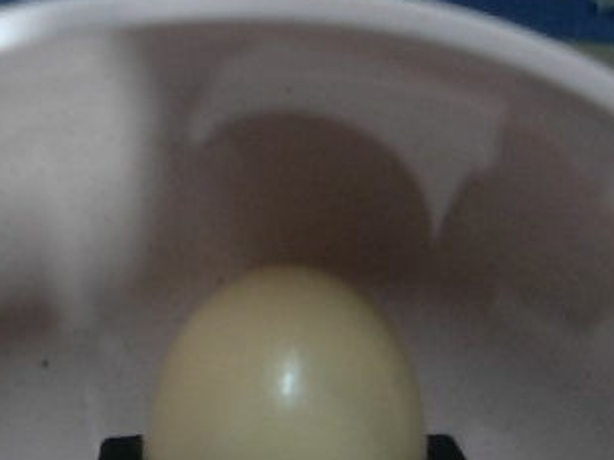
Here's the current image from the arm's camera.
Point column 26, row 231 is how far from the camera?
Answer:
0.139 m
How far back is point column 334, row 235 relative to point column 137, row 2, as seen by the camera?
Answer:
0.059 m
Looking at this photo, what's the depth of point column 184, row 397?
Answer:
0.134 m
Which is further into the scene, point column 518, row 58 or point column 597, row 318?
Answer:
point column 597, row 318
